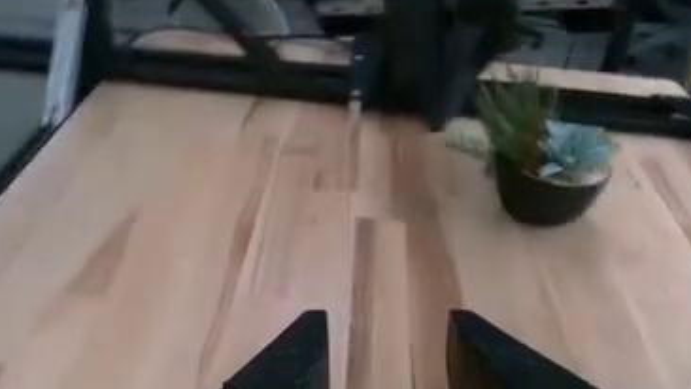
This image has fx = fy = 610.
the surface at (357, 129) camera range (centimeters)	69.6
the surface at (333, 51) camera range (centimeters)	84.1
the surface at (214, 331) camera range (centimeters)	42.5
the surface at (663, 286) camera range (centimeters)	51.2
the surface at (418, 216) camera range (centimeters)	56.5
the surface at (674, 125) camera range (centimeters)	75.0
